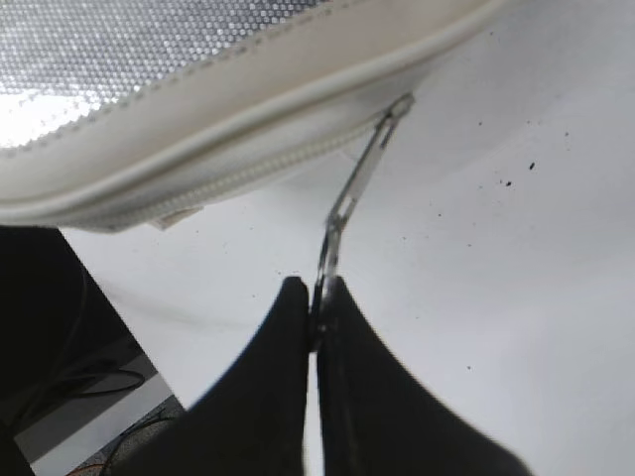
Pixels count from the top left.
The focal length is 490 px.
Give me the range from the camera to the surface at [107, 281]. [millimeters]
It's 241 millimeters away.
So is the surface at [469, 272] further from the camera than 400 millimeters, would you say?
No
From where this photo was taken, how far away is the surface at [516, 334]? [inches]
Close to 8.7 inches.
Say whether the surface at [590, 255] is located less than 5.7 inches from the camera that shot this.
No
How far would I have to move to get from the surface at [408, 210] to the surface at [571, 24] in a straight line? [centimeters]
9.8 centimeters or so.
